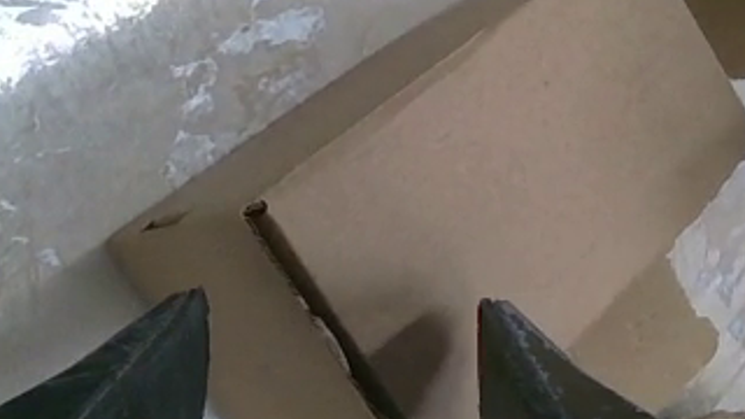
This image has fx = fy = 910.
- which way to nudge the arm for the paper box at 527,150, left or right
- right
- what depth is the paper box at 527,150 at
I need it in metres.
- 0.167 metres
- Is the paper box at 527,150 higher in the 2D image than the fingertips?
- yes
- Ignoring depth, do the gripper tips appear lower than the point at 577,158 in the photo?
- yes
